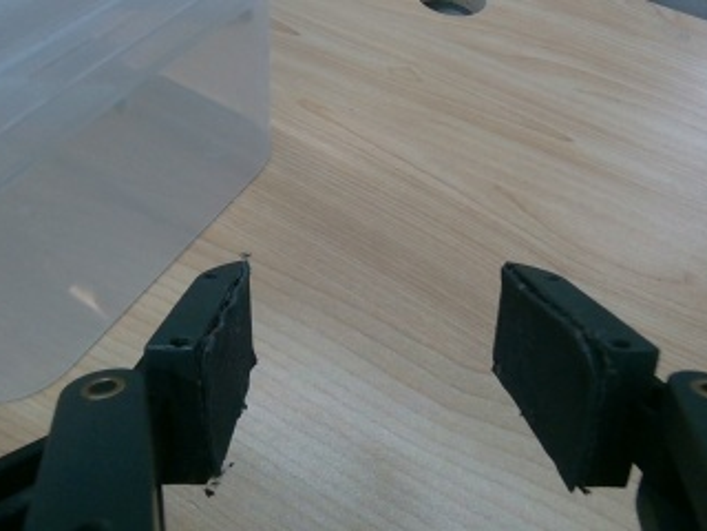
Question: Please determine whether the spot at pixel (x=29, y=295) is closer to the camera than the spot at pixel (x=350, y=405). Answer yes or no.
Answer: yes

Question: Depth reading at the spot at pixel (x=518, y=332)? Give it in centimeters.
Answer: 9.6

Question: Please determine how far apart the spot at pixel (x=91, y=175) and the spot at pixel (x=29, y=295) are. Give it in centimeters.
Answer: 4.2

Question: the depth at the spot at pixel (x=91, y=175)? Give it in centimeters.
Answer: 14.1

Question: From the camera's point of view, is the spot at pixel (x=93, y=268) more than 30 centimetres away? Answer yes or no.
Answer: no

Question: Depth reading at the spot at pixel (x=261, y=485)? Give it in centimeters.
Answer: 16.2

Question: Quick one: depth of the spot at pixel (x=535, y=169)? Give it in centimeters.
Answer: 25.8

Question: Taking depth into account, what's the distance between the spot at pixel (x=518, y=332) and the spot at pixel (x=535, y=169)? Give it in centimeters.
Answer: 18.5

